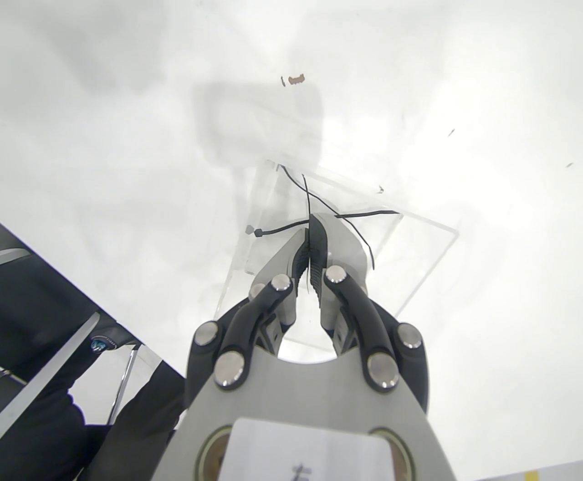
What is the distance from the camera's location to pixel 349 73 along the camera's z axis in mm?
105

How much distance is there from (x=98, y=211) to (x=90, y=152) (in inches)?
1.49

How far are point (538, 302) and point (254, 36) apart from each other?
270 mm

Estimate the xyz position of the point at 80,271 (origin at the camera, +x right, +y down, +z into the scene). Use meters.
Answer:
(-0.168, 0.034, 0.149)

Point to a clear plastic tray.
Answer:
[410,264]

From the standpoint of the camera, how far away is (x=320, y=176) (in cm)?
12.6

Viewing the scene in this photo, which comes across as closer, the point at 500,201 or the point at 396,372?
the point at 396,372

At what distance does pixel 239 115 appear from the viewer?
0.370ft

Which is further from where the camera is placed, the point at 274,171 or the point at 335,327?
the point at 274,171

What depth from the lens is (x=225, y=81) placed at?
107 mm

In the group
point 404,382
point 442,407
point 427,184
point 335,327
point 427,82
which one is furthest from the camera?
point 442,407

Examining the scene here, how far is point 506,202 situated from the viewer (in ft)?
0.433

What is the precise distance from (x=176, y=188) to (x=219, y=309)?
3.97 inches

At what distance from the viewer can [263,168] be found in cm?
12.4

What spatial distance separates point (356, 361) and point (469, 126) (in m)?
0.135

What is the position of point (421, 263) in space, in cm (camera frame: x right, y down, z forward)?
(8.4, 2.8, 15.0)

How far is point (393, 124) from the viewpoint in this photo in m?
0.115

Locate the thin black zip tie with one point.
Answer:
(277, 229)

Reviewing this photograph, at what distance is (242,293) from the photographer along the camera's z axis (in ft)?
0.525
